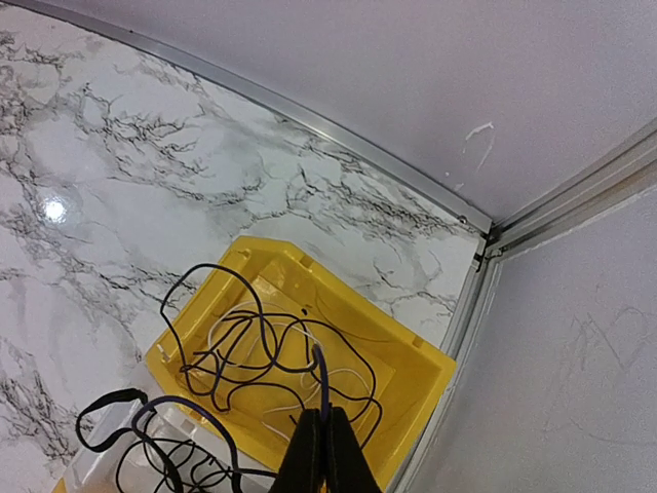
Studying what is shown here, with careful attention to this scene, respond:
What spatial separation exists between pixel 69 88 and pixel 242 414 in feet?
1.279

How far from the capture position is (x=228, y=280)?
0.239 metres

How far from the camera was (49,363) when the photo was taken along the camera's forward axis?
226mm

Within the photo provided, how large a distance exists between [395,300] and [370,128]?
6.83 inches

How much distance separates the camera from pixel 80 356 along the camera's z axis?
0.773ft

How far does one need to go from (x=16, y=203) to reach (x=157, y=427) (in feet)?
0.835

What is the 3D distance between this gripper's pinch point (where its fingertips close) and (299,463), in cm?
2.8

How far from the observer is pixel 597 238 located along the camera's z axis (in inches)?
9.30

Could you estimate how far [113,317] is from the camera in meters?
0.252

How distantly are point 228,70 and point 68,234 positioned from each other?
0.789 ft

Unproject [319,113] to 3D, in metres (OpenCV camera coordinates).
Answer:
(0.000, -0.137, 0.357)

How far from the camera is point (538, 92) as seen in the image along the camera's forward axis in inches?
8.65

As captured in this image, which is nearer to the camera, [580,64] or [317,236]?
[580,64]

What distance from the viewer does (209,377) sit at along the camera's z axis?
0.243m

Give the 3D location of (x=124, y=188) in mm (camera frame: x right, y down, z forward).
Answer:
(-179, -51, 289)

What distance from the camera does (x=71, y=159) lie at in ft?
0.938

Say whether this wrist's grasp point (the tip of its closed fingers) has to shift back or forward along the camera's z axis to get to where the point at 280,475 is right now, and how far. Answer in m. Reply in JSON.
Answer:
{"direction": "back", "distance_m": 0.031}

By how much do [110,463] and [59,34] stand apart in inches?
20.15

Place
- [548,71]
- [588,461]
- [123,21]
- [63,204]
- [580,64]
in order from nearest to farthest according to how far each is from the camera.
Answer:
[588,461]
[580,64]
[548,71]
[63,204]
[123,21]

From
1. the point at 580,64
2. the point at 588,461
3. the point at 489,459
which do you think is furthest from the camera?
the point at 489,459

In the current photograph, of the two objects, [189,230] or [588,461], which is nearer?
[588,461]

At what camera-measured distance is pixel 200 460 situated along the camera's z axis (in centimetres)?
22.5

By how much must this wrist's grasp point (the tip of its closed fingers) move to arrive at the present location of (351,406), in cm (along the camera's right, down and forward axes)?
(2.4, 7.7, 16.8)

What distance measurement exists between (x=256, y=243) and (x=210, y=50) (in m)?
0.253

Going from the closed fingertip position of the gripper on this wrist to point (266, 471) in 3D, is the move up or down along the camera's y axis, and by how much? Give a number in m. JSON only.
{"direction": "down", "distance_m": 0.079}

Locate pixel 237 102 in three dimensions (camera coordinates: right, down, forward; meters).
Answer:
(-0.086, -0.147, 0.342)

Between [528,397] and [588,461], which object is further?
[528,397]
